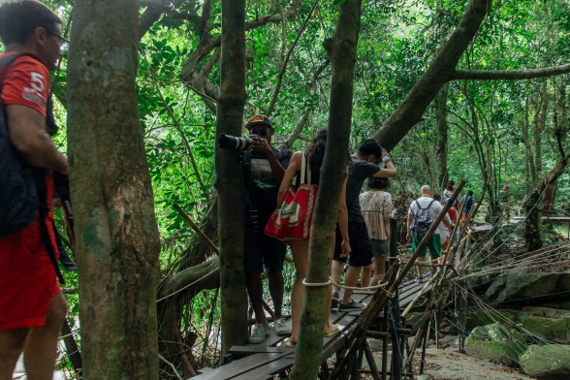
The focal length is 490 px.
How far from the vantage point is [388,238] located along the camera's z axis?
20.6ft

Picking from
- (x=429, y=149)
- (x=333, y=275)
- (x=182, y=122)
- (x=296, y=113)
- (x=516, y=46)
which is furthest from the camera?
(x=429, y=149)

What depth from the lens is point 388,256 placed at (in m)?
6.39

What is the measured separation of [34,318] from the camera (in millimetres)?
1804

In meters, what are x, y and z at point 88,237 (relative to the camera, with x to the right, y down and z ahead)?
(-0.48, 0.12, 1.20)

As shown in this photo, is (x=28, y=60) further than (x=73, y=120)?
Yes

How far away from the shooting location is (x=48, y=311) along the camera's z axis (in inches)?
77.0

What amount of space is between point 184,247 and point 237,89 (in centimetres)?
300

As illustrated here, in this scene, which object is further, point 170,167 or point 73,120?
point 170,167

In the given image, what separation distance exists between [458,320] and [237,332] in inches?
268

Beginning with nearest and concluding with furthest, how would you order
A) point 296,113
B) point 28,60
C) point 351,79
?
point 28,60
point 351,79
point 296,113

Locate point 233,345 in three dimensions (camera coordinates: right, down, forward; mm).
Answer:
(-393, 1183, 3625)

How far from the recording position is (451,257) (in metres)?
6.56

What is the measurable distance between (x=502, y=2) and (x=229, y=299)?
6.31 metres

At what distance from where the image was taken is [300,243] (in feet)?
11.3

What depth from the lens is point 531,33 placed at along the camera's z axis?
1153cm

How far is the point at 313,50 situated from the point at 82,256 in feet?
25.6

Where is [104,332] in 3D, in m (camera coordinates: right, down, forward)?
(-0.44, 0.34, 1.16)

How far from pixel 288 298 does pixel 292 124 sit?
3.35m

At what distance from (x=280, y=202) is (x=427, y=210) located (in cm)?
503

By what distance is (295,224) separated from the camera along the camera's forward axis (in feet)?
10.9

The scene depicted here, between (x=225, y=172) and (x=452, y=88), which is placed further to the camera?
(x=452, y=88)

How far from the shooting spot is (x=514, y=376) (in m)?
7.25
